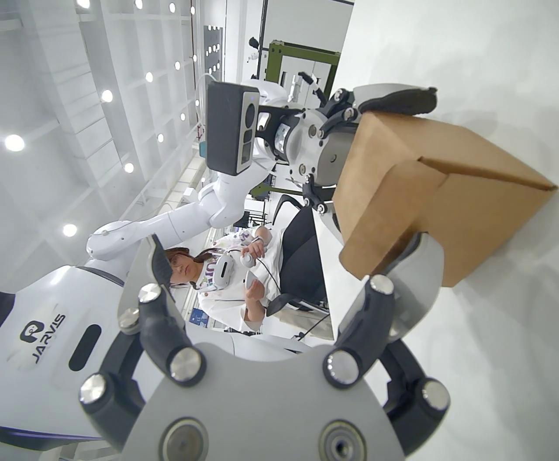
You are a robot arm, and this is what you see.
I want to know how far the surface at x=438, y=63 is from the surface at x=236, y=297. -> Estimated: 38.4 inches.
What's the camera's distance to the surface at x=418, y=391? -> About 2.4 inches from the camera.
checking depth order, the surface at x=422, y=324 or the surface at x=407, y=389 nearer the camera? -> The surface at x=407, y=389, it seems.
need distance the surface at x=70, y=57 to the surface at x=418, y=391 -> Roughly 220.0 inches in a straight line.
